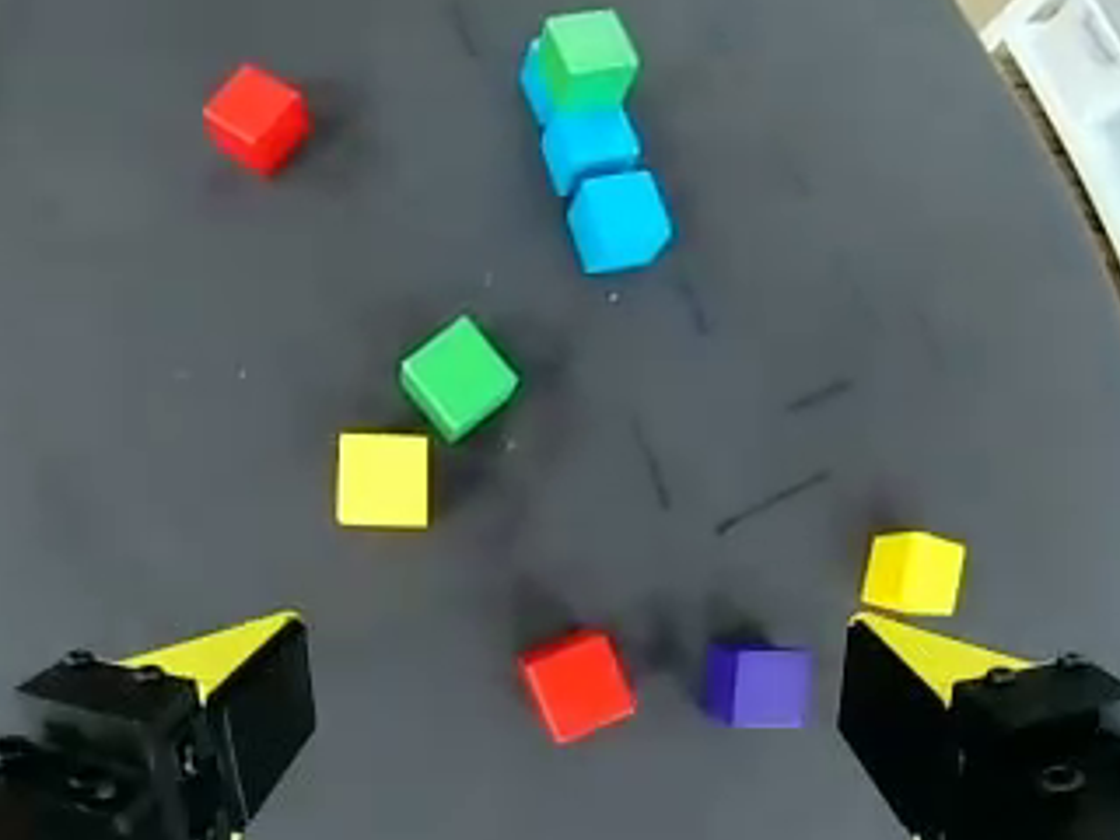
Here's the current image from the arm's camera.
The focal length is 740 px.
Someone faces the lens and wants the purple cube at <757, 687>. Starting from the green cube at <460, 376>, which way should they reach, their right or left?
left
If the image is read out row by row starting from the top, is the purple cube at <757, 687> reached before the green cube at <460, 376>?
no
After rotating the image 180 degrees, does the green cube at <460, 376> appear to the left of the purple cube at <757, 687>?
no
